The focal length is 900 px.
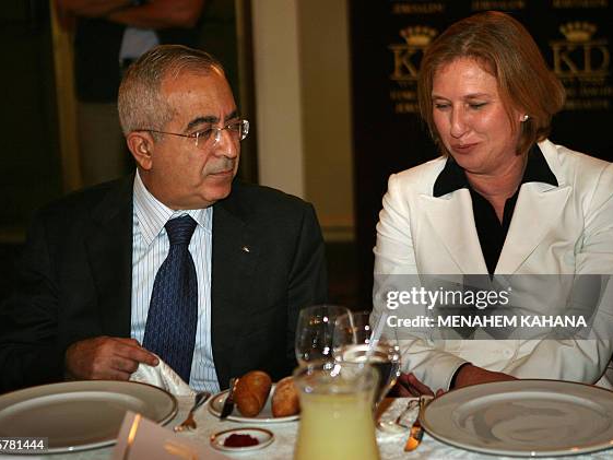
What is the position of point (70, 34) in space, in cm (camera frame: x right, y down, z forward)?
(-104, -87, 398)

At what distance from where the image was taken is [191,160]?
6.21ft

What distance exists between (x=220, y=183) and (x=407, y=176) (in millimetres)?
479

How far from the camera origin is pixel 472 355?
2.00 meters

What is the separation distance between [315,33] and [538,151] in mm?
4069

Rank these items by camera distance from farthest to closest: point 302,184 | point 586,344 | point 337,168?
point 337,168, point 302,184, point 586,344

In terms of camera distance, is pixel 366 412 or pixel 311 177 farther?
pixel 311 177

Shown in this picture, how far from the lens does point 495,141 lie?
200 cm

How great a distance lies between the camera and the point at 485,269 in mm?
2022

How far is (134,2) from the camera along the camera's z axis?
12.5 feet

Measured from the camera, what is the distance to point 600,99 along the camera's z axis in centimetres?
396

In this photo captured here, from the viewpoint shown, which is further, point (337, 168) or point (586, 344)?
point (337, 168)

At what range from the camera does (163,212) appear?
193 centimetres

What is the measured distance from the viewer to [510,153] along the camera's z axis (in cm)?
205

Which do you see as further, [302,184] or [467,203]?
[302,184]

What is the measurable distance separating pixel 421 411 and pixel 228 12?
9.59 feet

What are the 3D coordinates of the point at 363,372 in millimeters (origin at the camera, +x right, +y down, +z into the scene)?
(64, 160, 1009)

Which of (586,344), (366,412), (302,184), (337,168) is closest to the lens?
(366,412)

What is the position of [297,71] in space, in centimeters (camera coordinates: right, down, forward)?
(-4, -70, 396)

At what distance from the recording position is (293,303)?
6.47 feet

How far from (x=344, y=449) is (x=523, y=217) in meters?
1.13

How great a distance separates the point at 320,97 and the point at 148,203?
4.15 metres

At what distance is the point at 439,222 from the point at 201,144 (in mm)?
569
